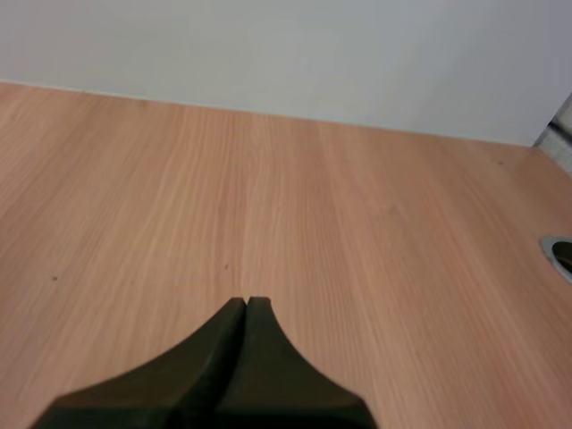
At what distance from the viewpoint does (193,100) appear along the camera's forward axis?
42.4cm

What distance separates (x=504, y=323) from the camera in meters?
0.262

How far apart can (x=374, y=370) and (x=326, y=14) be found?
347 millimetres

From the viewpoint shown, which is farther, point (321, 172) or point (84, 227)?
point (321, 172)

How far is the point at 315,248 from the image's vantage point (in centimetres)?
28.7

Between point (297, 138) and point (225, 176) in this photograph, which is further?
point (297, 138)

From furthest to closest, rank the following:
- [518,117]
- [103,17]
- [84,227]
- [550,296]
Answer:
[518,117] > [103,17] > [550,296] > [84,227]

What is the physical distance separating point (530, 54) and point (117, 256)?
0.495m

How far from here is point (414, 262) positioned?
0.294m

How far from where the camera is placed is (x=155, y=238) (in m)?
0.266

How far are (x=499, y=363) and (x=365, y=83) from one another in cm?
32.6

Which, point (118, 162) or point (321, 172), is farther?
point (321, 172)

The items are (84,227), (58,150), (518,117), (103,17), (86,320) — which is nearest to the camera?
(86,320)

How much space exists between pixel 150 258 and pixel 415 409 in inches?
7.92

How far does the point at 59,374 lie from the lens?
0.187 meters

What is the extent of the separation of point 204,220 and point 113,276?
82 millimetres

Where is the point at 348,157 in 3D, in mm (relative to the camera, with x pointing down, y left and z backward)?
(-69, -69, -397)

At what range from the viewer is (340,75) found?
413mm

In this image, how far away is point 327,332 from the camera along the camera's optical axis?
233 mm

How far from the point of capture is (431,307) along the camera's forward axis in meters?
0.262

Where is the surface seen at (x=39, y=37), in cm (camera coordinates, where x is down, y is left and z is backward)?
(-19.2, 26.5, -36.6)

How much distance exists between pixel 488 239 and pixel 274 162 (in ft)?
0.736

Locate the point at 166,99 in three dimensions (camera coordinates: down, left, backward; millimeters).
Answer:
(-145, 148, -421)
